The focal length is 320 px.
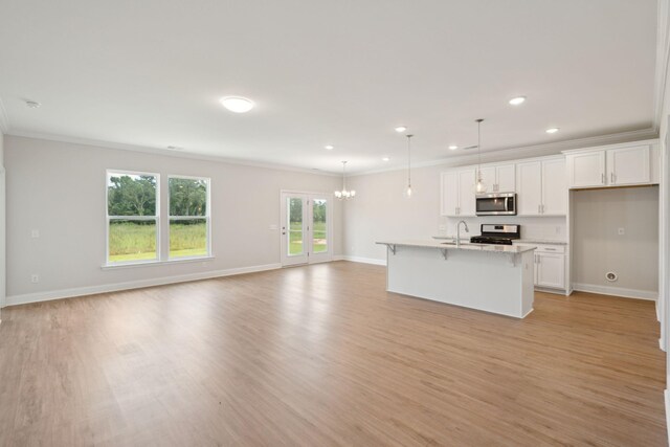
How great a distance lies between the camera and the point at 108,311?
464cm

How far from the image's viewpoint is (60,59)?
2.79m

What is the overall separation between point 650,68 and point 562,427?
10.7 ft

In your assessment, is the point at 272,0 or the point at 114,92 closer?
the point at 272,0

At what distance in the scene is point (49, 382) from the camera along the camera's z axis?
2.65 meters

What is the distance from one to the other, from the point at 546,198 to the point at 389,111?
12.0 ft

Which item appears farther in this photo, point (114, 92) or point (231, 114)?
point (231, 114)

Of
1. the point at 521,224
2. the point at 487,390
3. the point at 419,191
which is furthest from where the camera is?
the point at 419,191

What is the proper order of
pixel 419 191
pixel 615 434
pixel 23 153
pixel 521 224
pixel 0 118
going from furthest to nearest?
pixel 419 191
pixel 521 224
pixel 23 153
pixel 0 118
pixel 615 434

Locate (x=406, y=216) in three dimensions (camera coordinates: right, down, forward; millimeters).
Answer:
(1897, -194, 8406)

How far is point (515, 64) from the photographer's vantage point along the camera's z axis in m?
2.90

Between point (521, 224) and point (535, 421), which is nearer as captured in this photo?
point (535, 421)

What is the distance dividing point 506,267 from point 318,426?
3384mm

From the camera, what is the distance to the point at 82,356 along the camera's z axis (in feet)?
10.3

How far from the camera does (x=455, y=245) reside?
466 cm

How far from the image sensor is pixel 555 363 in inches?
115

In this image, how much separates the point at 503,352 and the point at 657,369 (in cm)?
124

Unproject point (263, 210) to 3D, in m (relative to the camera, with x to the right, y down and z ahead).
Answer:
(-1.83, -0.32, 8.12)

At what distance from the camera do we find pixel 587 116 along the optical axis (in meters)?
4.39

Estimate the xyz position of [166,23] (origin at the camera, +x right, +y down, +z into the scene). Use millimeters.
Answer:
(-1209, -1439, 2287)

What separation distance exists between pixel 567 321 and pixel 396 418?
3.22 m

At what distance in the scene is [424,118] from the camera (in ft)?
14.8

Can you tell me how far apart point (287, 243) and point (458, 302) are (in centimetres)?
504
